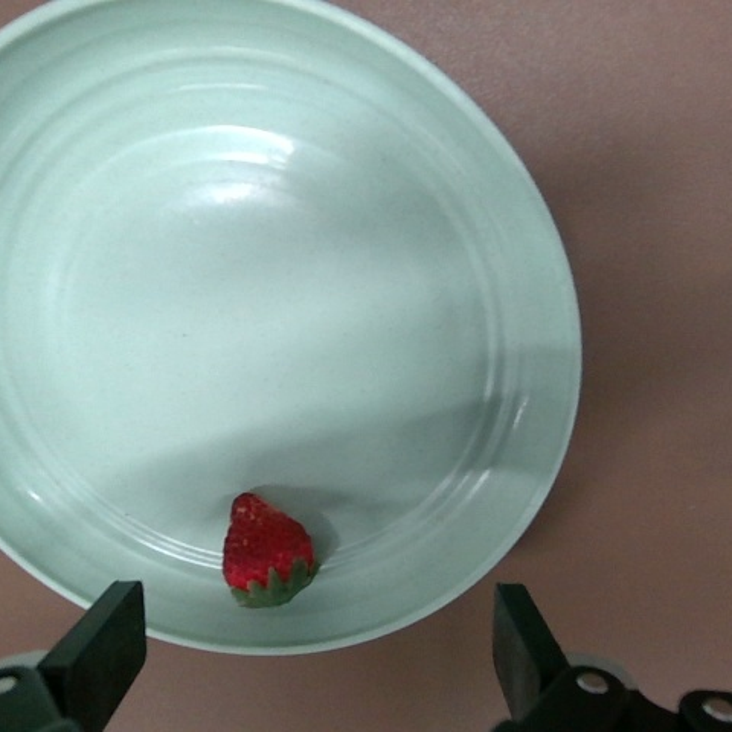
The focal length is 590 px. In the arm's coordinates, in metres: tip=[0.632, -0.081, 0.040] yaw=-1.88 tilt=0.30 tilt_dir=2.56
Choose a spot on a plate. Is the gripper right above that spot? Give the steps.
Plate: at (49, 305)
Going straight down, the gripper lands at: (337, 513)
Offset right in the image ~ -0.086 m
Offset up in the image ~ 0.072 m
Image right, in the arm's axes = (cos(yaw), sin(yaw)) = (cos(-1.88), sin(-1.88)) = (-0.304, -0.953)
Image up, in the arm's axes = (-sin(yaw), cos(yaw)) = (0.953, -0.304)
Move = offset right * image right + offset up * image up = -0.086 * (-0.304, -0.953) + 0.072 * (0.953, -0.304) = (0.095, 0.060) m
Target = tip + move = (0.632, -0.081) + (0.095, 0.060) = (0.727, -0.021) m
Length of the move = sqrt(0.095**2 + 0.060**2) = 0.112 m
Lined up (within 0.02 m)? 0.112 >= 0.02, so no
